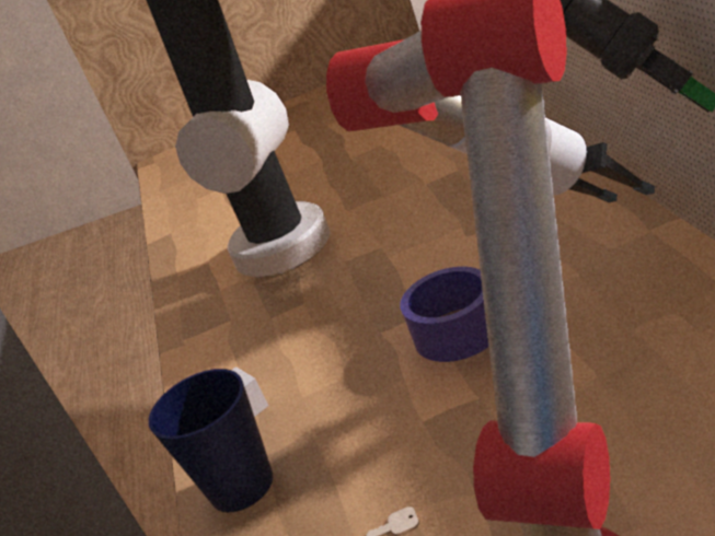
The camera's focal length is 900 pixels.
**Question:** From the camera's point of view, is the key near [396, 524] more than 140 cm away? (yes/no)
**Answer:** no

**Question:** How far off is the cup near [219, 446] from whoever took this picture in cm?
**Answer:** It's roughly 74.6 cm from the lens.

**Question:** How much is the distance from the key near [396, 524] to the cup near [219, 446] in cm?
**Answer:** Around 15.8 cm, point to point.

